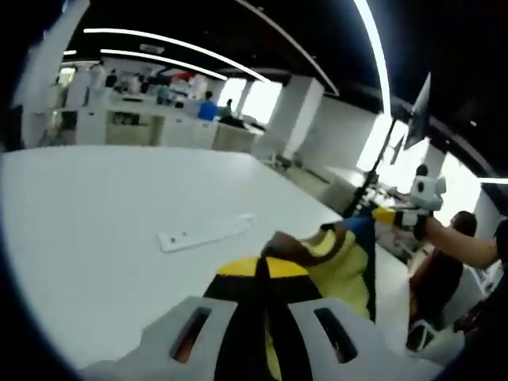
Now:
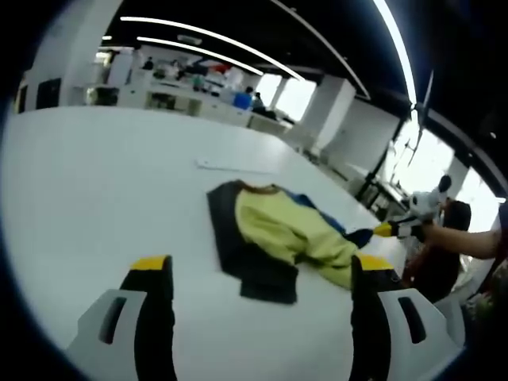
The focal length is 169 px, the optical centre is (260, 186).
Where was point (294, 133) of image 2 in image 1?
[265, 139]
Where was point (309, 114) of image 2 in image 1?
[277, 117]
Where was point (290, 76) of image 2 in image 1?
[255, 79]
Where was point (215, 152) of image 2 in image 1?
[182, 208]
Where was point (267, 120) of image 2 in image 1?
[235, 129]
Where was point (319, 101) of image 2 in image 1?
[287, 103]
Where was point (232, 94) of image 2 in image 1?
[197, 104]
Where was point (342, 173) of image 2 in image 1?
[320, 175]
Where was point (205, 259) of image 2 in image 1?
out of view
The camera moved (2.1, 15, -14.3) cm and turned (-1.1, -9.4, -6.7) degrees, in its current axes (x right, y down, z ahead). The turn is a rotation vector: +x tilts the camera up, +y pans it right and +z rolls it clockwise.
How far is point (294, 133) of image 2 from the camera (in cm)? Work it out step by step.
Match in image 1: (265, 139)
Lens distortion: small
Corrected for the turn = (265, 139) rotated by (1.1, 9.4, 6.7) degrees = (299, 137)
Disparity in x = 299 - 294 = 5 px, too small to triangulate
Depth ≈ 276.8 cm
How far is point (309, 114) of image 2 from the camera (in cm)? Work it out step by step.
Match in image 1: (277, 117)
Lens distortion: too large to triangulate
Depth ≈ 405.5 cm
